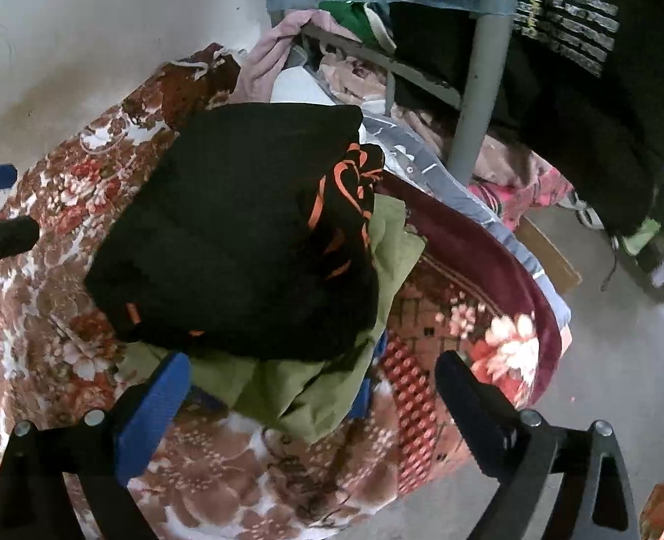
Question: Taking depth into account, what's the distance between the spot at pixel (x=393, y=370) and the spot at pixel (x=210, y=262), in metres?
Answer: Roughly 0.252 m.

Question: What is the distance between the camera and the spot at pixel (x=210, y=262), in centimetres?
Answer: Roughly 20.7 cm.

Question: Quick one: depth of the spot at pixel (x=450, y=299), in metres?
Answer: Maybe 0.365 m.

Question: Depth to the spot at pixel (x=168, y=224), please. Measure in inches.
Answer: It's roughly 9.1 in from the lens.

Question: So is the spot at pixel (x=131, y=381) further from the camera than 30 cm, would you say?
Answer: yes

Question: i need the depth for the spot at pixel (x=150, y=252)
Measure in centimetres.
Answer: Approximately 20.7 cm.

